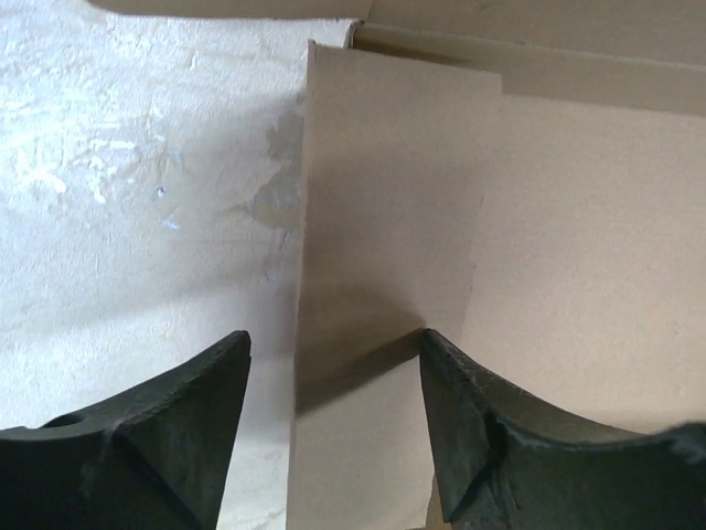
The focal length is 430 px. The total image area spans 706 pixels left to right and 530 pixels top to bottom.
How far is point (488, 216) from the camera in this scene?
186 millimetres

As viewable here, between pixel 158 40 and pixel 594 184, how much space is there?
7.28 inches

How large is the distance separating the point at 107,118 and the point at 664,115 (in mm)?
227

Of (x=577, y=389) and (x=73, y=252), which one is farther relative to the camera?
(x=577, y=389)

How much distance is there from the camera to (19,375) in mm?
162

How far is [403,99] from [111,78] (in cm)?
9.8

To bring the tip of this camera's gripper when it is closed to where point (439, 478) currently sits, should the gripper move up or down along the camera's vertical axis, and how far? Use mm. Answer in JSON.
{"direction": "down", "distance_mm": 34}

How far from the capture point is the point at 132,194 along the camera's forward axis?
156 millimetres

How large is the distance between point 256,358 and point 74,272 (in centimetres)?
8.0

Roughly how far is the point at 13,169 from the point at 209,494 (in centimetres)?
12.3

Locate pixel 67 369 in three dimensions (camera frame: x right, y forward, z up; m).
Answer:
(-0.115, 0.168, -0.040)

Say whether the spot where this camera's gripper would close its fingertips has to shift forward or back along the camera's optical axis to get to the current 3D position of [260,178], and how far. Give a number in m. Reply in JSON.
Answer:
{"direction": "forward", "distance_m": 0.021}

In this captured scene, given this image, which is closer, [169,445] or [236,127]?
[169,445]

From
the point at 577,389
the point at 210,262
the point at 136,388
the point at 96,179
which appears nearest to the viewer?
the point at 136,388

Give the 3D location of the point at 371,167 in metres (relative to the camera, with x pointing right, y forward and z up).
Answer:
(0.004, 0.133, 0.031)

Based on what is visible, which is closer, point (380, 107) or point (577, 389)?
point (380, 107)

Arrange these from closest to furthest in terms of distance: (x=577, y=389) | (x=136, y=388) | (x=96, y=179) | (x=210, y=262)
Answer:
(x=136, y=388), (x=96, y=179), (x=210, y=262), (x=577, y=389)

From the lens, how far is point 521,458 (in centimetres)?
6.3

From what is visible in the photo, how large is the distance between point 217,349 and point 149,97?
9.2 centimetres

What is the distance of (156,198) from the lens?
0.16 meters

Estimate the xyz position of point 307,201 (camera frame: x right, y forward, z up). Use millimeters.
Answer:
(-16, 130, 20)

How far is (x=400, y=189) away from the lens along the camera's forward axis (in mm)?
138

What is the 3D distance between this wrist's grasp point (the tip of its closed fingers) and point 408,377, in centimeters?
3.2

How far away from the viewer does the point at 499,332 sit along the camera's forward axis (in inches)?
8.13

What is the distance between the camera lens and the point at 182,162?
0.518ft

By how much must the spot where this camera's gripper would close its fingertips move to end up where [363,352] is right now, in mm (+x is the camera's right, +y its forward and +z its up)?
(10, 1, -4)

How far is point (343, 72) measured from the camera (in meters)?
0.12
